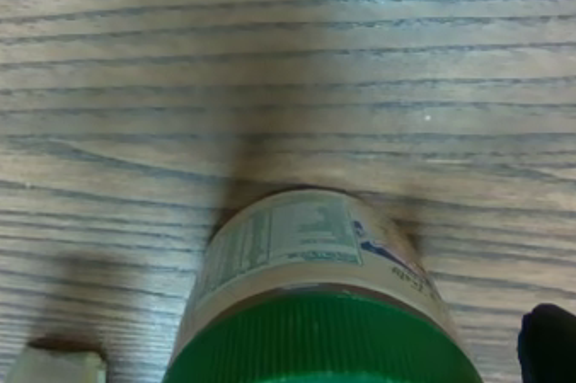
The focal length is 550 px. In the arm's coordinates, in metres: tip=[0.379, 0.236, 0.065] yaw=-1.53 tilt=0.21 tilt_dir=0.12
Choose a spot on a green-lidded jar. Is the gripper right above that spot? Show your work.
Green-lidded jar: pixel (321, 353)
Going straight down, the gripper lands at: (256, 330)
Gap right in the image ~ 0.010 m
Gap up in the image ~ 0.003 m
Image right, in the arm's axes = (cos(yaw), sin(yaw)) = (cos(-1.53), sin(-1.53)) = (0.041, -0.999)
Image up, in the arm's axes = (-sin(yaw), cos(yaw)) = (0.999, 0.041)
Move = gap right * image right + gap up * image up = 0.010 * (0.041, -0.999) + 0.003 * (0.999, 0.041) = (0.003, -0.010) m
New position = tip + move = (0.379, 0.236) + (0.003, -0.010) = (0.382, 0.226) m
Length of the move = sqrt(0.003**2 + (-0.010)**2) = 0.010 m
Lined up (within 0.02 m)? 0.010 < 0.02, so yes
